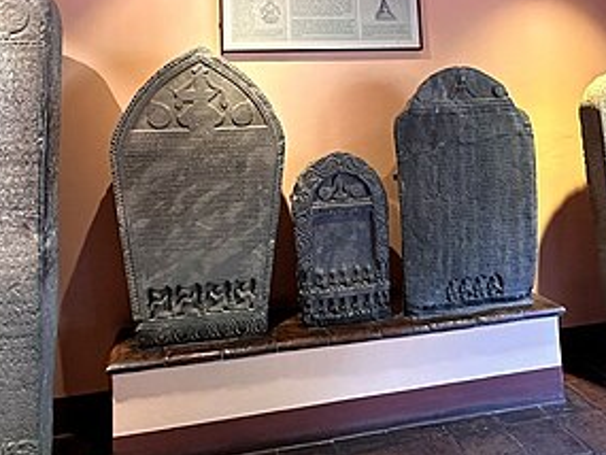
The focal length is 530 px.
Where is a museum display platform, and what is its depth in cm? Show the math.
Location: (326, 381)
Edge pixels: (113, 411), (556, 347)
Size in pixels = √((556 - 113)² + (411 - 347)²) = 448 px
Real size ≈ 200.5 cm
Depth = focal length × real size / size in pixels = 530 × 200.5 / 448 = 237.2 cm
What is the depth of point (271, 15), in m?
2.752
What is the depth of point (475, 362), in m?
2.511
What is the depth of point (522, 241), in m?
2.611
